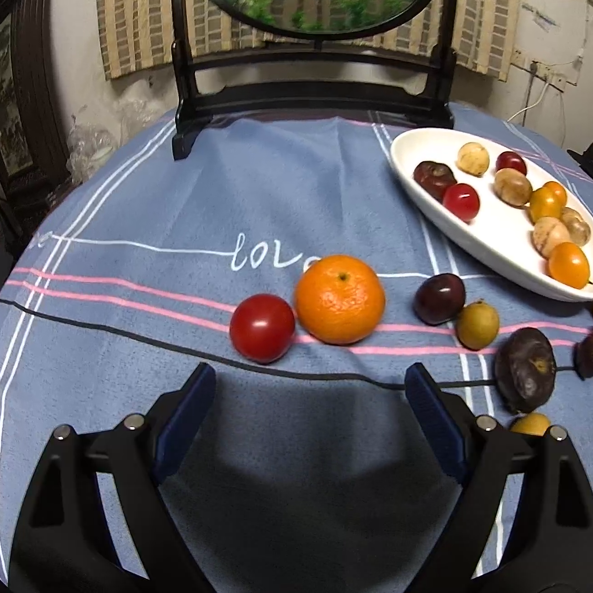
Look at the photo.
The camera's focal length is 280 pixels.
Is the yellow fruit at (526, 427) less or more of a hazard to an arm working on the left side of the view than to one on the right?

less

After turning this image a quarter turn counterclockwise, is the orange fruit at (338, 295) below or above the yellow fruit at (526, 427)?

below

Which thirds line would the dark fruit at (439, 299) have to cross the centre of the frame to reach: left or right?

left

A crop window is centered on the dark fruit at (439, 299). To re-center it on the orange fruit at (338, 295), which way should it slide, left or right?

left

